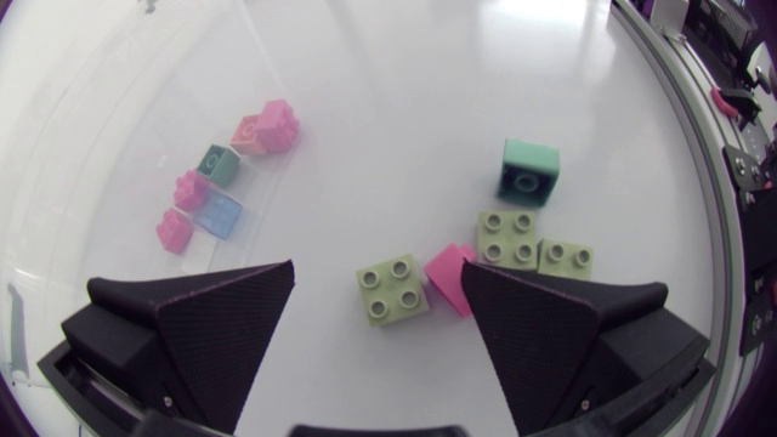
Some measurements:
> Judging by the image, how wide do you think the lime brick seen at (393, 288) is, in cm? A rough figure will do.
approximately 3 centimeters
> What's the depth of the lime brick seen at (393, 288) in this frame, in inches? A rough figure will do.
approximately 5 inches
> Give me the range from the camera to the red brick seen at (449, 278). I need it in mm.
approximately 108 millimeters
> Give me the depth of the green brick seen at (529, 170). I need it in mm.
approximately 124 millimeters
